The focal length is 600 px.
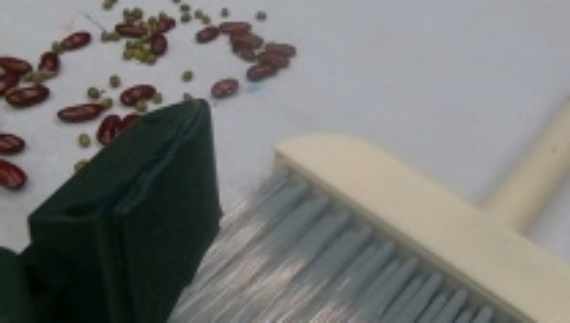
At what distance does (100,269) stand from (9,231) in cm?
16.0

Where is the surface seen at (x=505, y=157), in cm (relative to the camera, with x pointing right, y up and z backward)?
(10.5, 0.2, -27.1)

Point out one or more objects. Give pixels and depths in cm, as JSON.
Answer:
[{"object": "brush", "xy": [489, 269], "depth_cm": 19.0}]

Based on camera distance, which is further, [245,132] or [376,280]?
[245,132]

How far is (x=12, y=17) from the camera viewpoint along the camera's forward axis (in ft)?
0.988

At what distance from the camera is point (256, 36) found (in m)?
0.313

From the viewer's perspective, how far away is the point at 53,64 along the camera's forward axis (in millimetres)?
275

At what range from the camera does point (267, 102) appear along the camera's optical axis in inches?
10.90

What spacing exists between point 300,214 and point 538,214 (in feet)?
0.355

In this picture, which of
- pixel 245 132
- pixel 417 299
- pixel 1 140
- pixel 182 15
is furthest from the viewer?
pixel 182 15

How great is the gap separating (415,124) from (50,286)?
229 mm

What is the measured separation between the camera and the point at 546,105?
306 mm

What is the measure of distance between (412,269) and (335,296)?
0.027 metres

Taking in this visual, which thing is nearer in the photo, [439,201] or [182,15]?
[439,201]

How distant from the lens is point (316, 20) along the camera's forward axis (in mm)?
337

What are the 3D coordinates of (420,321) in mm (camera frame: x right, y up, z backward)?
(42, -49, -182)

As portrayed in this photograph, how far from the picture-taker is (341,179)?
0.218m

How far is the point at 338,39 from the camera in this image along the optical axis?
1.068ft
